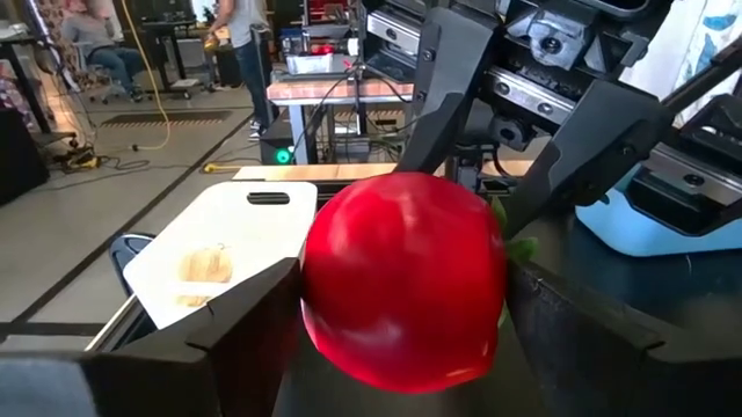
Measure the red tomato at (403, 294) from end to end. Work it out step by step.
True span: about 5.9 cm
Edges: (401, 390), (407, 173)
Apparent span = sqrt((407 - 401)^2 + (390 - 173)^2) = 217 px
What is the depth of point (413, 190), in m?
0.102
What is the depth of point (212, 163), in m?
3.155
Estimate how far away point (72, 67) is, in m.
4.091
